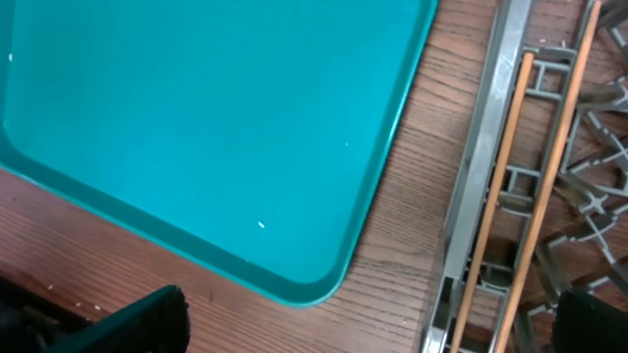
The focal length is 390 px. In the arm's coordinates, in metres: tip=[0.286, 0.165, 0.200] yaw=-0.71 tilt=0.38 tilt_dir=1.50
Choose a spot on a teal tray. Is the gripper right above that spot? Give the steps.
Teal tray: pixel (202, 75)
Where the gripper would land: (434, 182)
Error right in the image ≈ -0.201 m
Error up in the image ≈ 0.086 m
Image right, in the arm's axes = (cos(yaw), sin(yaw)) = (cos(-0.71), sin(-0.71)) = (0.758, -0.652)
Image up, in the arm's axes = (-sin(yaw), cos(yaw)) = (0.652, 0.758)
Move = error right × image right + error up × image up = -0.201 × (0.758, -0.652) + 0.086 × (0.652, 0.758) = (-0.096, 0.196) m
Goal = tip + move = (0.286, 0.165) + (-0.096, 0.196) = (0.190, 0.361) m
Distance to move = √((-0.096)² + 0.196²) = 0.218 m
Lined up (within 0.02 m)? 0.218 ≥ 0.02, so no
